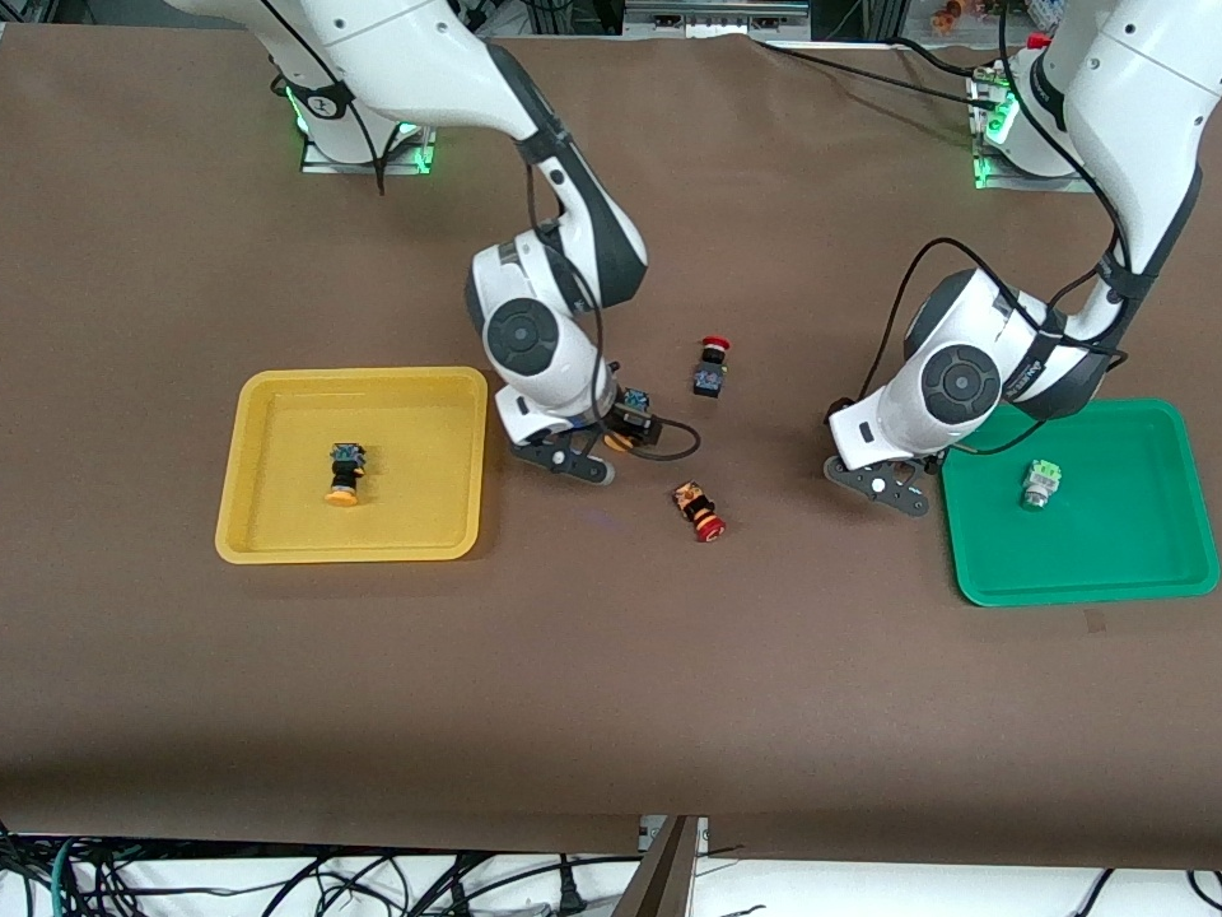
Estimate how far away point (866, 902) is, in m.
0.941
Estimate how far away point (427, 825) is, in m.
0.962
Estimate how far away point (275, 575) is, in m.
1.059
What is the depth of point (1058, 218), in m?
1.228
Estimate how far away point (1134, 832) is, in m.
0.961
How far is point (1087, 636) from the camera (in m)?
1.031
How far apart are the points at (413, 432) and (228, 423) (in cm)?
24.4
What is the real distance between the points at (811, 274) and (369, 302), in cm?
63.4
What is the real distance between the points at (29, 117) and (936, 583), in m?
1.517
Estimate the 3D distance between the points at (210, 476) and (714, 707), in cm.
72.3
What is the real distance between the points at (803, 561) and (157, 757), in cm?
81.3
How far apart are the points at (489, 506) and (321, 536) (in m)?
0.218
